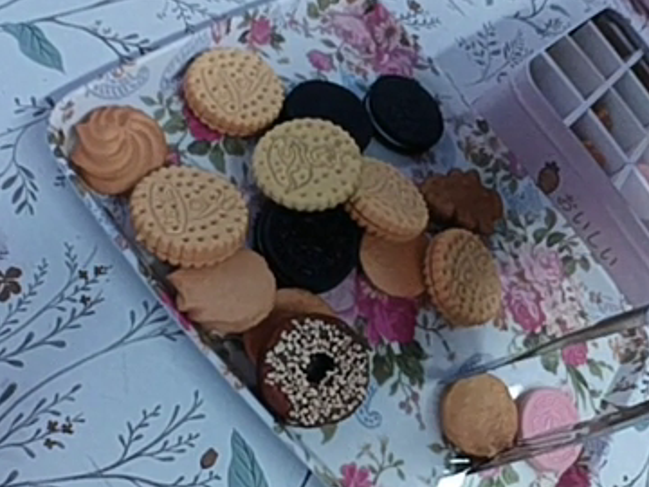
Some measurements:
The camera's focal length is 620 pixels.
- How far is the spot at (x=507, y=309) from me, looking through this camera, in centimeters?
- Approximately 31.2 cm
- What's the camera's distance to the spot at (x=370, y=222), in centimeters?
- Approximately 26.7 cm
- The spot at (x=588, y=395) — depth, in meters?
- Approximately 0.314 m
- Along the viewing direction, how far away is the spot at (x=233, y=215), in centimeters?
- Approximately 24.2 cm
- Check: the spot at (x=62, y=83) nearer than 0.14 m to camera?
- No
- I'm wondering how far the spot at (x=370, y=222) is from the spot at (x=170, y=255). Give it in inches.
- Approximately 3.5 in
